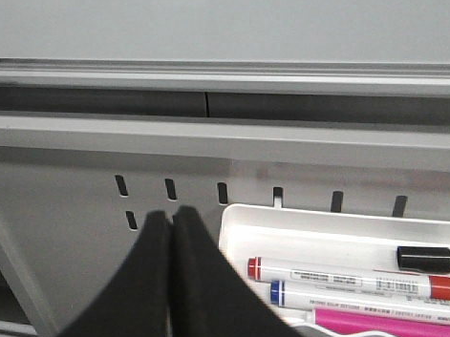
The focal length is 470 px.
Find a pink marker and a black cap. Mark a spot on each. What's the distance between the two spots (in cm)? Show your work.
Pink marker: at (402, 328), depth ≈ 27.7 cm
Black cap: at (423, 259), depth ≈ 30.8 cm
Difference in the image plane ≈ 4.3 cm
Depth difference = 30.8 - 27.7 = 3.1 cm
Distance = √(difference in the image plane² + depth difference²) = √(4.3² + 3.1²) = 5.3 cm
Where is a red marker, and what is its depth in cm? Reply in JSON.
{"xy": [364, 279], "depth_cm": 30.2}
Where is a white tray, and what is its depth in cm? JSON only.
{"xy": [316, 227], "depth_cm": 33.3}
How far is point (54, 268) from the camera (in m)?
0.46
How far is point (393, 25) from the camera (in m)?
0.24
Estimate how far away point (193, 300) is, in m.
0.07
